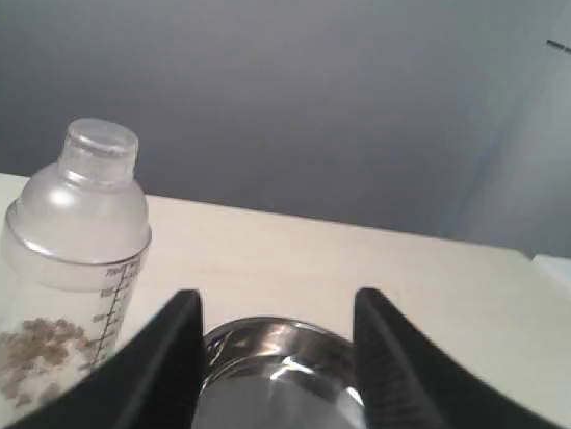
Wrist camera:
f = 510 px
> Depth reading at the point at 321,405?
48.6 centimeters.
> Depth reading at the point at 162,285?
56.7 centimeters.
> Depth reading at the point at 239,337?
48.0 centimeters.
